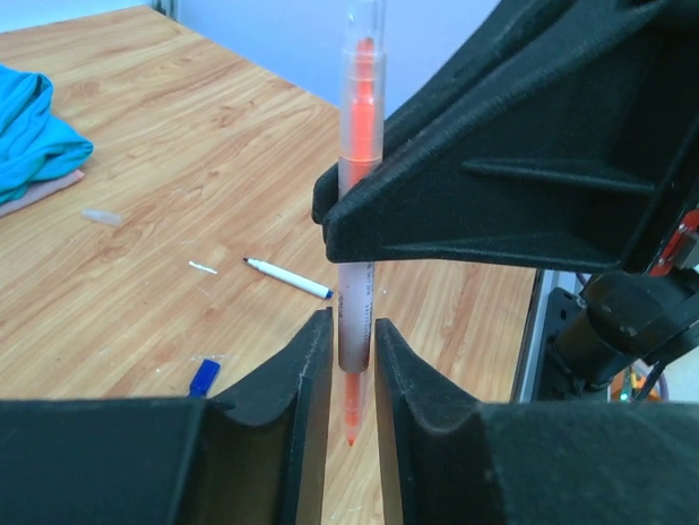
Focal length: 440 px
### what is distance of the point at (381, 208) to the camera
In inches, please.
It's 4 inches away.

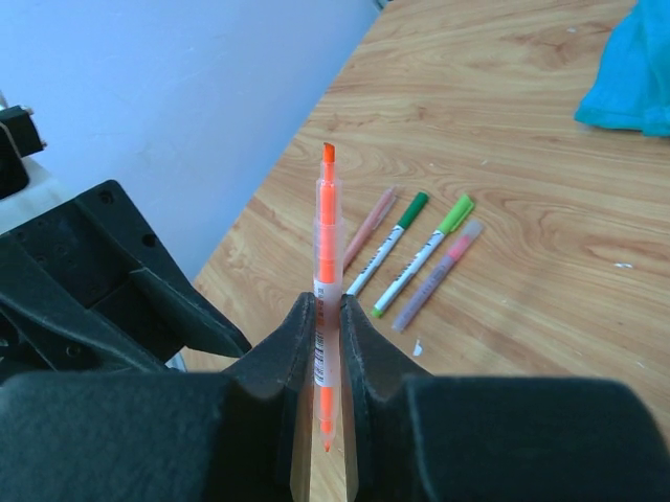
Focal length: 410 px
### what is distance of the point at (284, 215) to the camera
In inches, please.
It's 24 inches away.

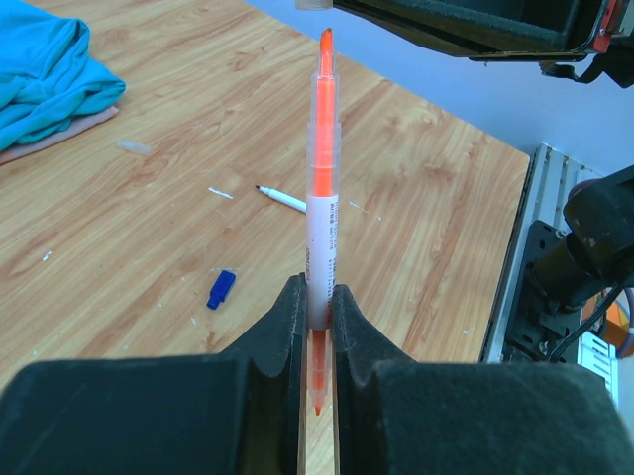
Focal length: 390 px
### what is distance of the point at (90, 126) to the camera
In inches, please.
It's 15 inches away.

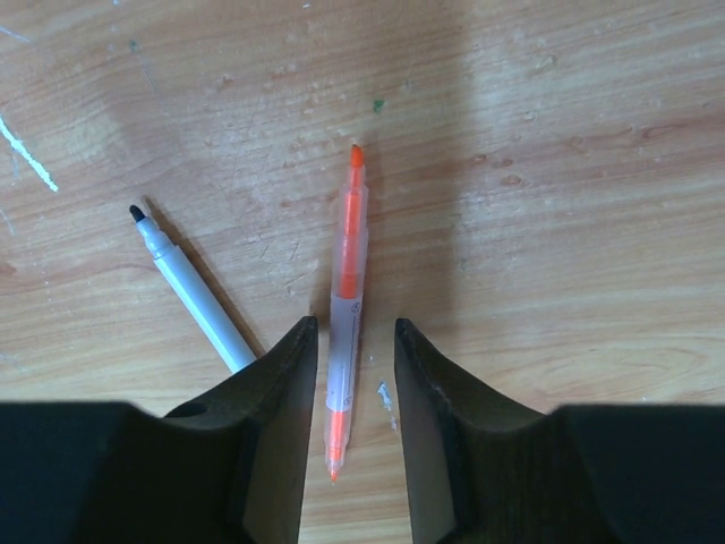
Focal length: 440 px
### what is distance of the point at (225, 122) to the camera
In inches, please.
It's 5 inches away.

